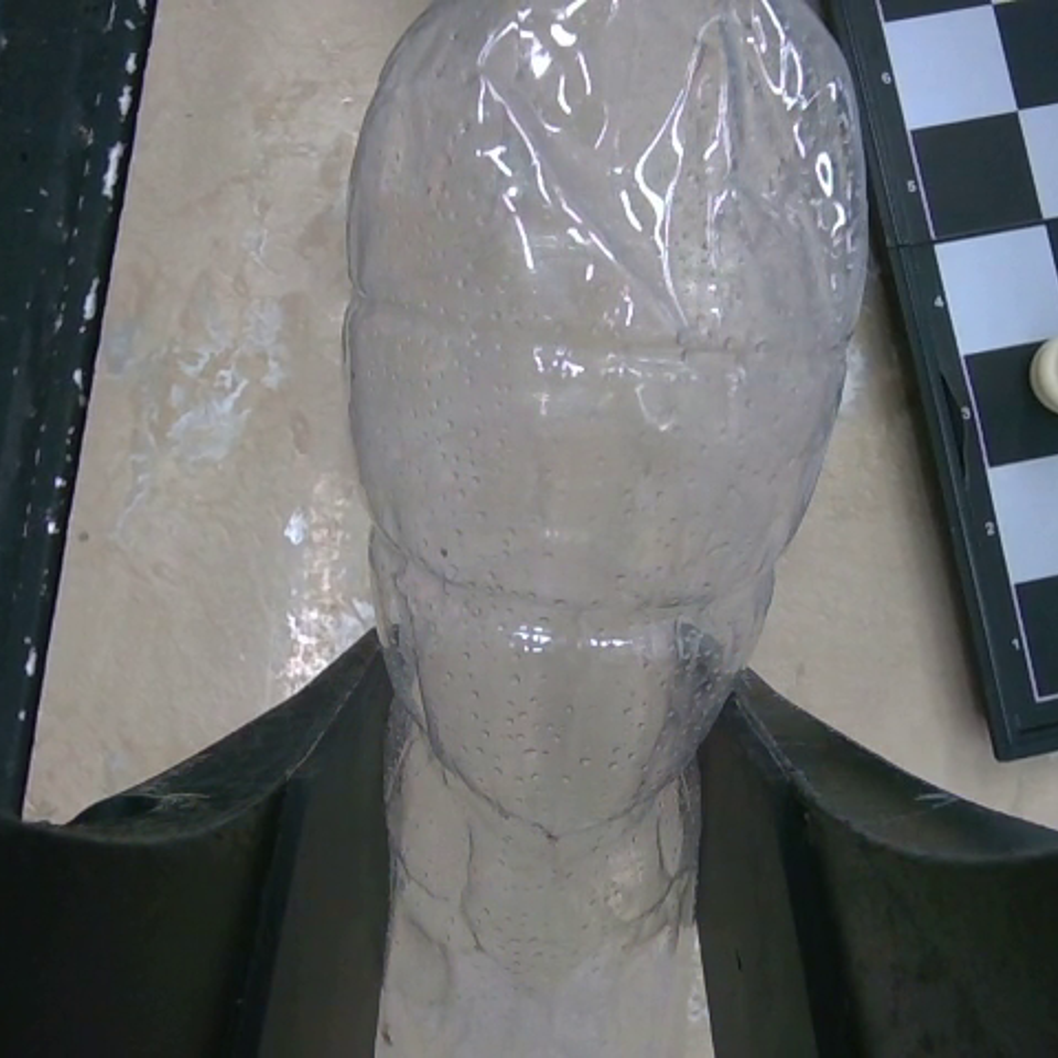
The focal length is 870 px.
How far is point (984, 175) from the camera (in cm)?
26.5
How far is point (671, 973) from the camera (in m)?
0.11
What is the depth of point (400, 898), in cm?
11.2
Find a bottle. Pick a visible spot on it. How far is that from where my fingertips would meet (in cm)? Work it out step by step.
Where the fingertips would meet: pixel (542, 647), depth: about 14.9 cm
Bottle: pixel (609, 214), depth: about 7.7 cm
Forward = object depth - fingertip depth = 7.7 - 14.9 = -7.2 cm
Right of the fingertips: about 0.7 cm
Down from the fingertips: about -4.7 cm
Straight-line distance = sqrt(forward^2 + right^2 + down^2) = sqrt((-7.2)^2 + 0.7^2 + (-4.7)^2) = 8.6 cm
